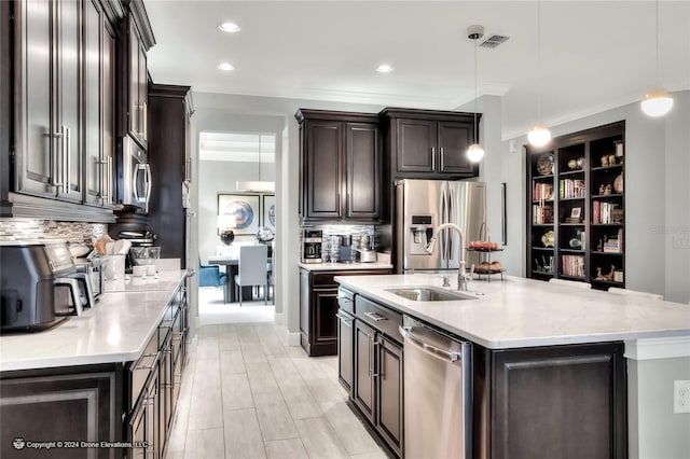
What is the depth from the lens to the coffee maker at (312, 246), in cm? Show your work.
Opposite edges: (312, 228), (311, 260)
Physical span across the view ≈ 36.2 cm
Apparent span = √((312 − 311)² + (260 − 228)²) = 32 px
Focal length ≈ 470 px
Depth = focal length × physical span / apparent span = 470 × 36.2 / 32 = 531.7 cm
